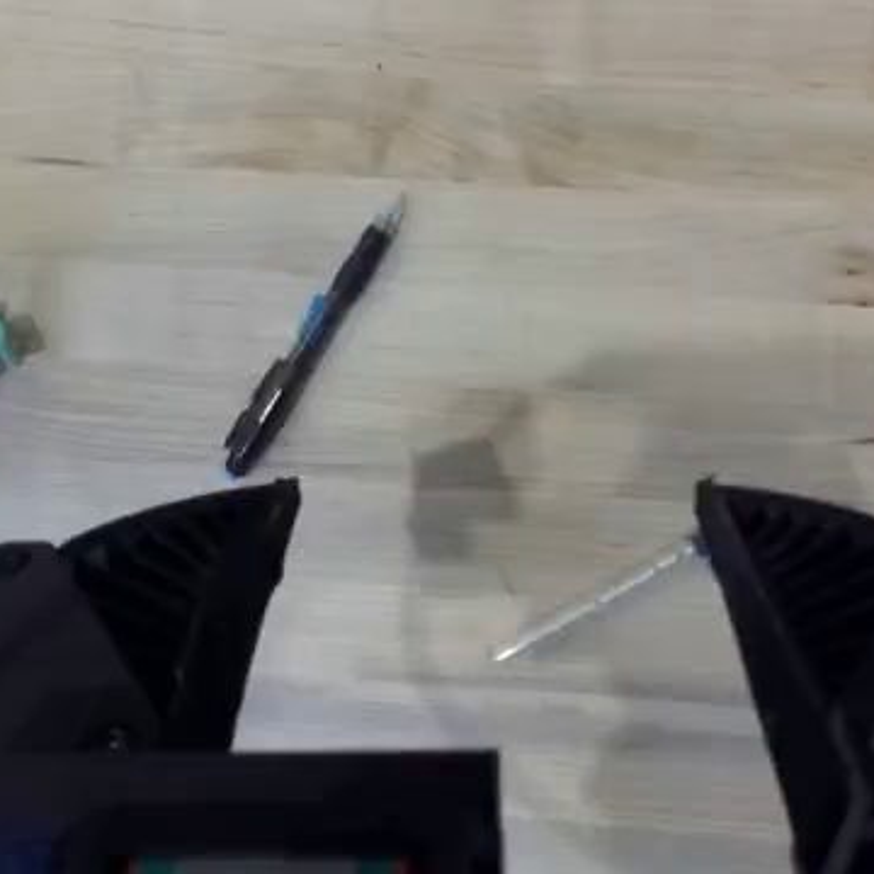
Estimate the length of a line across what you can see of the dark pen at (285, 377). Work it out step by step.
Actual span ≈ 14.0 cm
Endpoints: (228, 472), (392, 205)
Span in the image = √((392 - 228)² + (472 - 205)²) = 313 px
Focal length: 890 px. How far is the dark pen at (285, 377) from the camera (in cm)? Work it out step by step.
Distance from the camera = focal length · actual span / span in the image = 890 · 14.0 / 313 = 39.8 cm
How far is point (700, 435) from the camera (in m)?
0.39
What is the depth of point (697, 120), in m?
0.40
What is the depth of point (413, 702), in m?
0.40
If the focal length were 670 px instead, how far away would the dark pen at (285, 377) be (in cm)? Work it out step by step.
Distance from the camera = focal length · actual span / span in the image = 670 · 14.0 / 313 = 30.0 cm
